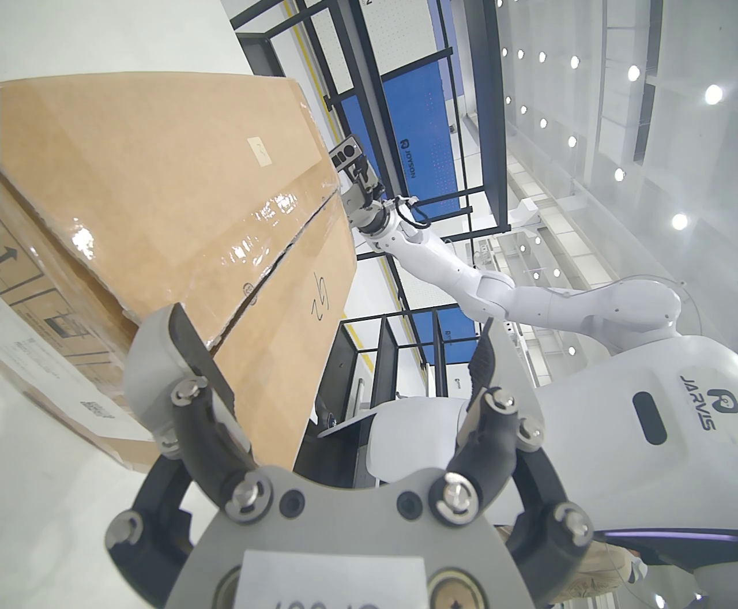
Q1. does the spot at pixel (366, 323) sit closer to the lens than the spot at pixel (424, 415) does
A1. No

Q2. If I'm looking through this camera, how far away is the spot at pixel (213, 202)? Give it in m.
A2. Around 0.14 m

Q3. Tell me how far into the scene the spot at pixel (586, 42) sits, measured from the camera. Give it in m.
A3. Around 3.43 m

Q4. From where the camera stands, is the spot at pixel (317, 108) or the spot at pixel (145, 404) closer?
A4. The spot at pixel (145, 404)

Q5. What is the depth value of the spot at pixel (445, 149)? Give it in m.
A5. Around 2.64 m

